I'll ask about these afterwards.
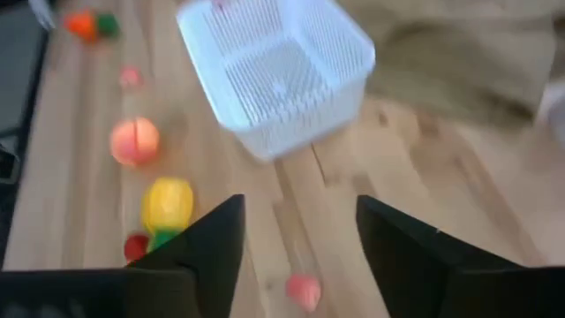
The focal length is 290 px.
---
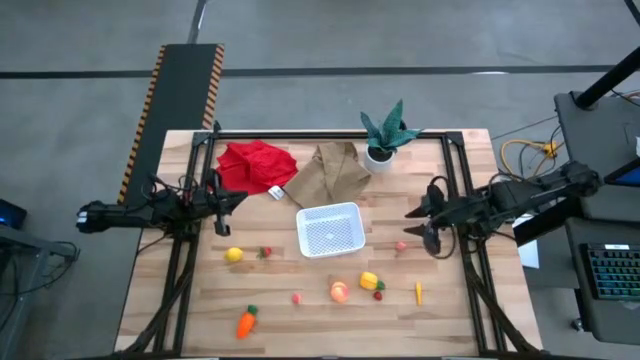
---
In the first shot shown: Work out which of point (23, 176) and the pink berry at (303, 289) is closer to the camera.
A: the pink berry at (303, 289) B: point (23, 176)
A: the pink berry at (303, 289)
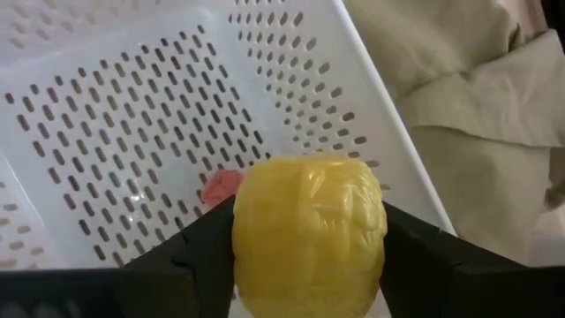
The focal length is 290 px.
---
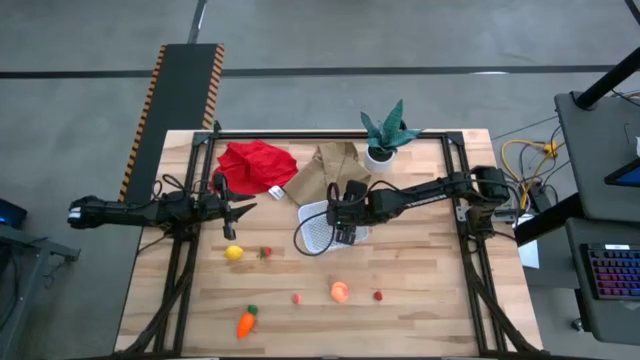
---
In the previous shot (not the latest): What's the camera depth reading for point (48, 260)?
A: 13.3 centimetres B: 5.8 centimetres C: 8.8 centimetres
A: 13.3 centimetres
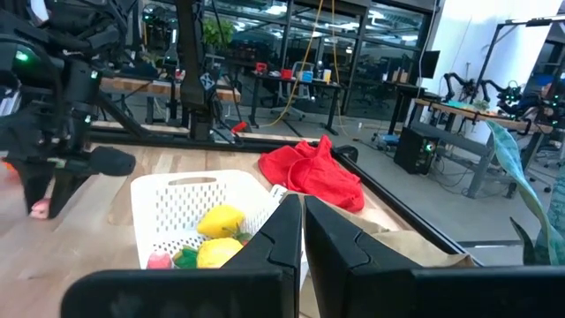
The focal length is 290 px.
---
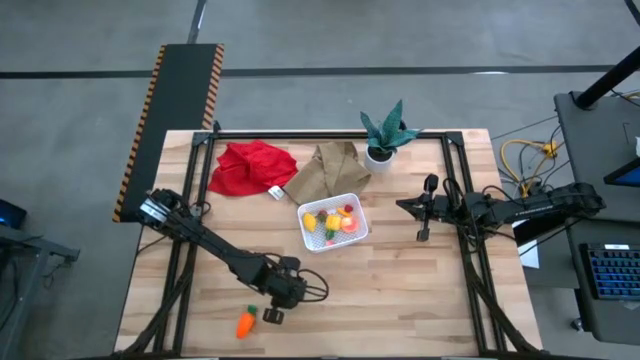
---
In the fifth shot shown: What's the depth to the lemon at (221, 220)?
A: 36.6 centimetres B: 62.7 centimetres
A: 36.6 centimetres
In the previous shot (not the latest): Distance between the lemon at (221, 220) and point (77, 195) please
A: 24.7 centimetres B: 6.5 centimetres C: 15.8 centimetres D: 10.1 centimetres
A: 24.7 centimetres
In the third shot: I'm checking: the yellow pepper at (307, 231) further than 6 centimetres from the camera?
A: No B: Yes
B: Yes
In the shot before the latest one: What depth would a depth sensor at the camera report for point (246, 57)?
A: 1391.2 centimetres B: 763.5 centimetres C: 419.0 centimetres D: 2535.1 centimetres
C: 419.0 centimetres
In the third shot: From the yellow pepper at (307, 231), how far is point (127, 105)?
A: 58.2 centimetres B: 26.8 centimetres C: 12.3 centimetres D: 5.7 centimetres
C: 12.3 centimetres
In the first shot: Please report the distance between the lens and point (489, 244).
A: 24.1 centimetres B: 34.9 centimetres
A: 24.1 centimetres
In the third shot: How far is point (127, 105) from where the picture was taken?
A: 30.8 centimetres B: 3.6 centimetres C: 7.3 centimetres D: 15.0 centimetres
D: 15.0 centimetres
